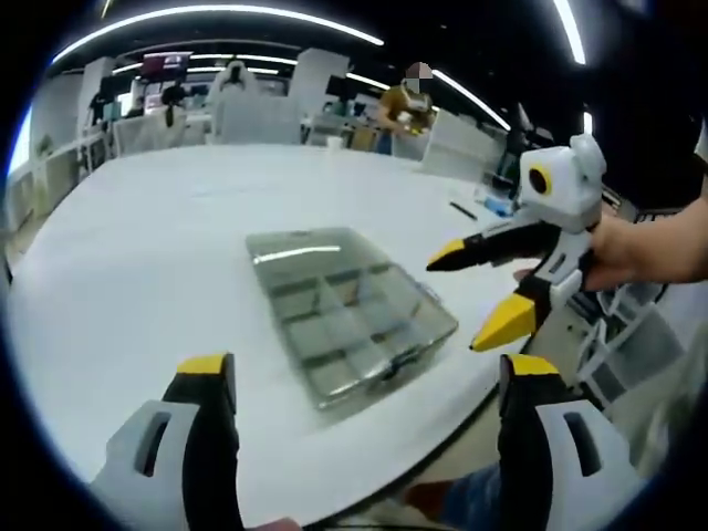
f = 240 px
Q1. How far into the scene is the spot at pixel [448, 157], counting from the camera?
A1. The camera sees the spot at pixel [448, 157] at a depth of 1219 millimeters.

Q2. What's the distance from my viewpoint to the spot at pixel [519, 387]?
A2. From the viewpoint of this photo, the spot at pixel [519, 387] is 66 millimeters away.

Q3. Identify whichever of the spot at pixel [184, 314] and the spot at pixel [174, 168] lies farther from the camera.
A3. Of the spot at pixel [184, 314] and the spot at pixel [174, 168], the one farther from the camera is the spot at pixel [174, 168].

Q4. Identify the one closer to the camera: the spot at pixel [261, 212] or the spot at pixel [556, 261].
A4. Comparing the spot at pixel [261, 212] and the spot at pixel [556, 261], the smaller distance from the camera belongs to the spot at pixel [556, 261].

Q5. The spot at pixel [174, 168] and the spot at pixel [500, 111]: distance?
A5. The spot at pixel [174, 168] and the spot at pixel [500, 111] are 5237 millimeters apart.

